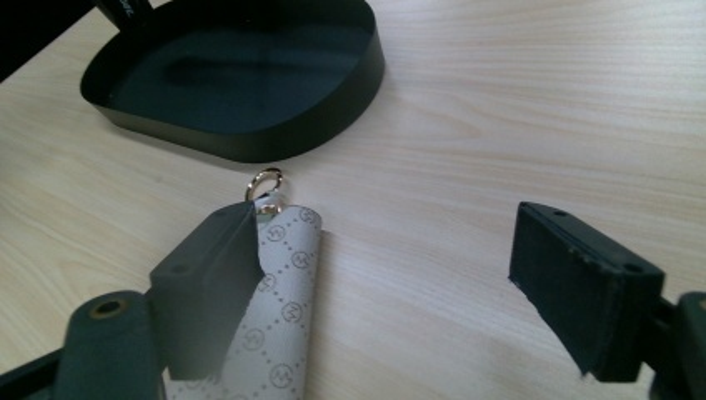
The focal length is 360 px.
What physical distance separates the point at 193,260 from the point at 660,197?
7.32 inches

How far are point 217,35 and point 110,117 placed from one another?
12.8cm

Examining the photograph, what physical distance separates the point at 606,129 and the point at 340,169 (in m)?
0.14

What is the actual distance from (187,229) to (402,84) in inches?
6.63

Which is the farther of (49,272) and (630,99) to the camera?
(49,272)

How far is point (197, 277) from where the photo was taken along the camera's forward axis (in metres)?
0.07

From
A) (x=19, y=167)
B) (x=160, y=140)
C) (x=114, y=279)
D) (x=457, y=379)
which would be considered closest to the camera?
(x=457, y=379)

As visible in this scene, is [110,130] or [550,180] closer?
[550,180]

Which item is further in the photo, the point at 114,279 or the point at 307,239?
the point at 114,279

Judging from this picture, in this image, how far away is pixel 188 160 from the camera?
0.26 m

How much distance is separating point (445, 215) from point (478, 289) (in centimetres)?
4.0

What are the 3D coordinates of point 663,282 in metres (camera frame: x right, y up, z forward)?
(0.054, -0.014, 0.063)

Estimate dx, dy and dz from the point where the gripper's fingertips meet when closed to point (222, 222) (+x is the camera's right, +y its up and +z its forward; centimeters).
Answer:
(-4.0, 0.1, -2.5)

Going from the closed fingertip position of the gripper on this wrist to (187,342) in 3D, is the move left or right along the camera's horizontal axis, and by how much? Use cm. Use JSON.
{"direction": "left", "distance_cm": 4.0}

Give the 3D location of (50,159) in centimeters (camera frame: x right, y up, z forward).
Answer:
(-27.4, 3.7, 32.6)

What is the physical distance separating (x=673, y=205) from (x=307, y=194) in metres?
0.17

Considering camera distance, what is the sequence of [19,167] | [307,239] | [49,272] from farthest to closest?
[19,167], [49,272], [307,239]

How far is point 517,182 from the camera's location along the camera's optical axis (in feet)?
0.59

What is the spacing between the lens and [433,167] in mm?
199

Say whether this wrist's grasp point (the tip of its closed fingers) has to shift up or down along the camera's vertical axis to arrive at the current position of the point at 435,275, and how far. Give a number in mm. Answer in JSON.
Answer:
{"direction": "down", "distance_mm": 28}

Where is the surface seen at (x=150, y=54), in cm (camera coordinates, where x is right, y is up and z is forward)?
(-21.3, 15.3, 37.9)

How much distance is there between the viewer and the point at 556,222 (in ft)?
0.27

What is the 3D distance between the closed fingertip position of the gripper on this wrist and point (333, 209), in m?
0.09

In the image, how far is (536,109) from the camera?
0.658 ft

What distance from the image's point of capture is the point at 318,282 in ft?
0.59

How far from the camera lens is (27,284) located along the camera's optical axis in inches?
9.49

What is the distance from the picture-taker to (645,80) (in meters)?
0.19
